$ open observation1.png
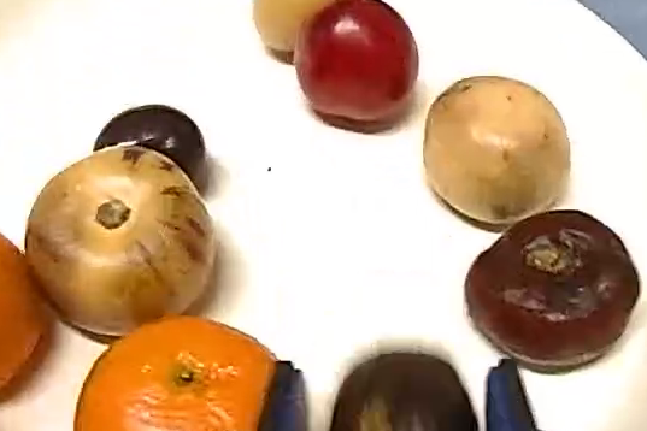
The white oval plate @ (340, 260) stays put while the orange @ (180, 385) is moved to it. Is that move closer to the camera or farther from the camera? farther
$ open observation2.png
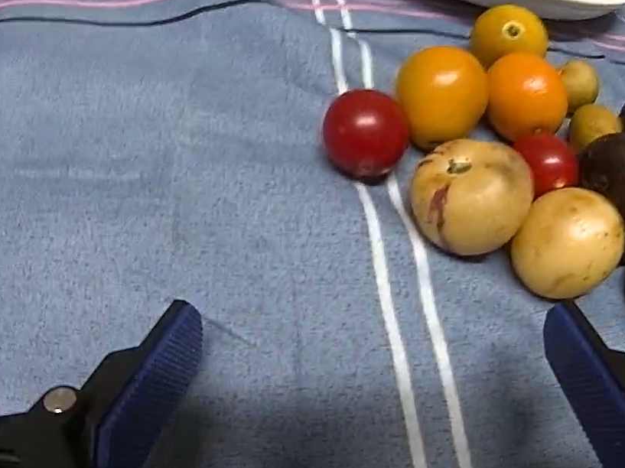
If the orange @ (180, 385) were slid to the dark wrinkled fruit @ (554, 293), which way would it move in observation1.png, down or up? up
